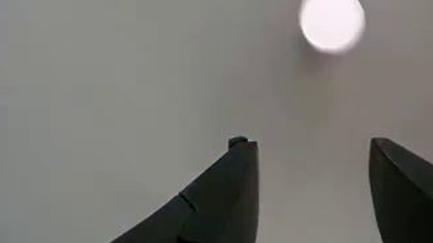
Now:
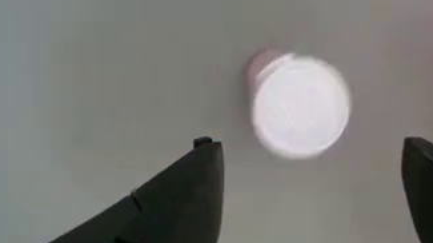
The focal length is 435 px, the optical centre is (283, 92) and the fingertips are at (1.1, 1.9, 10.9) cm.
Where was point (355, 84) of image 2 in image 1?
[387, 40]
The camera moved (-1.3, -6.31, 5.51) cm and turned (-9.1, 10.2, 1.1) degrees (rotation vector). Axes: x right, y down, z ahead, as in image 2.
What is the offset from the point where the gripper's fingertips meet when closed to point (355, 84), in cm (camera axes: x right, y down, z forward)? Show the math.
Match in image 1: (387, 40)
Lens distortion: small
Corrected for the turn = (387, 40) rotated by (9.1, -10.2, -1.1) degrees = (308, -31)
Parallax in y = -31 - 84 = -115 px
Pixels from centre = -31 - 92 = -123 px
Depth = (focal length × move down - pixels from centre × move ahead) / parallax = (435 × (-6.31) - (-123) × 5.51) / (-115) = (-2744.85 - (-677.73)) / (-115) = -2067.12 / (-115) = 18.0 cm
Right of the camera = (x - centre x) × depth / focal length = (355 - 283) × 18.0 / 435 = 3.0 cm
Down from the camera = (y - centre y) × depth / focal length = (84 - 92) × 18.0 / 435 = -0.3 cm
From the fingertips = (right, down, depth) - fingertips = (3.0, -0.3, 18.0) - (1.1, 1.9, 10.9) = (1.9, -2.2, 7.1) cm
Between the fingers? no
